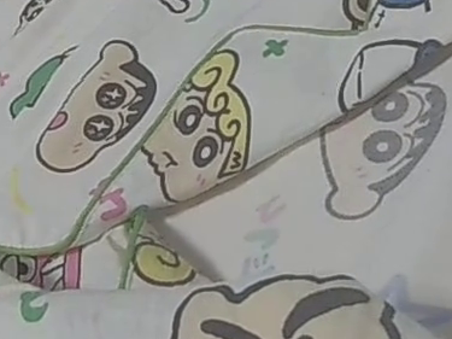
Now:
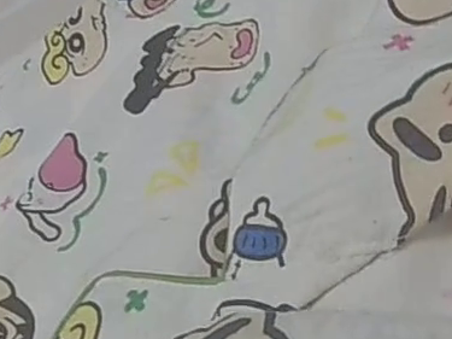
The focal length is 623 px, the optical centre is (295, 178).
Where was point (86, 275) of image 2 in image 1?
[218, 34]
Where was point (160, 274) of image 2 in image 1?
[300, 27]
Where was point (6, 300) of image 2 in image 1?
[127, 65]
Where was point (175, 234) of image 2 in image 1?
out of view
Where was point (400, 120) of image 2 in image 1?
out of view
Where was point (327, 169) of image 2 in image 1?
out of view
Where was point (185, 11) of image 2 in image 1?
out of view
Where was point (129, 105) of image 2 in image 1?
out of view
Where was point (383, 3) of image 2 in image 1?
out of view
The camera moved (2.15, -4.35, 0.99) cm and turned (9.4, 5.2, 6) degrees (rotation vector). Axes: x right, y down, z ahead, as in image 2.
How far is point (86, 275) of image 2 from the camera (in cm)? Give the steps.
Match in image 1: (218, 34)
Lens distortion: too large to triangulate
Estimated depth ≈ 20.5 cm
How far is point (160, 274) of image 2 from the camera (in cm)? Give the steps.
Match in image 1: (300, 27)
Lens distortion: small
With the camera's turn undone = (300, 27) rotated by (-9.4, -5.2, -6) degrees = (234, 135)
Shift in y = 135 - 274 = -139 px
Pixels from centre = 135 - 178 = -43 px
Depth = (focal length * move down - pixels from centre * move ahead) / shift = (623 * (-4.35) - (-43) * 0.99) / (-139) = (-2710.05 - (-42.57)) / (-139) = -2667.48 / (-139) = 19.2 cm
